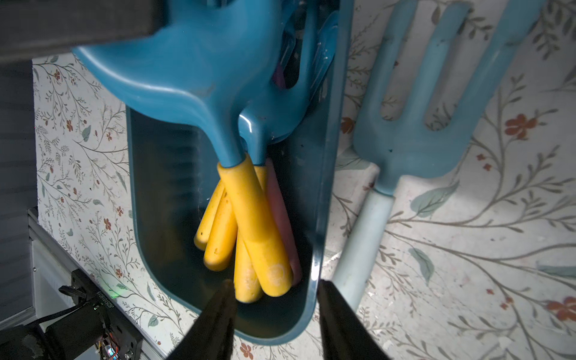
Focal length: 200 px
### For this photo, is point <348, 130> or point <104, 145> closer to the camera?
Point <348, 130>.

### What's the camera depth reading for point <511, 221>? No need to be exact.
0.13 meters.

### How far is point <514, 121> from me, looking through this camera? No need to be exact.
0.12 meters.

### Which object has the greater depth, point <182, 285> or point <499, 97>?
Point <182, 285>.

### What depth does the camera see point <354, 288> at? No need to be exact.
0.15 meters.

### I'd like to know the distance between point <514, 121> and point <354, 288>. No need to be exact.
0.14 meters.

